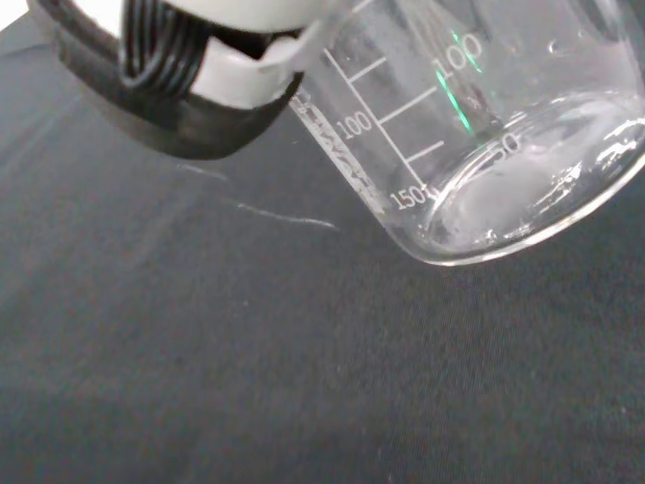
In the real scene, point (78,381) and point (256,339) are separated by 7.1 cm, point to point.
The camera is separated from point (391,247) by 24.5 cm.
From the lens, point (256,339) is about 23.0 cm away.
Seen from the camera, point (185,248) lies at a depth of 28.6 cm.
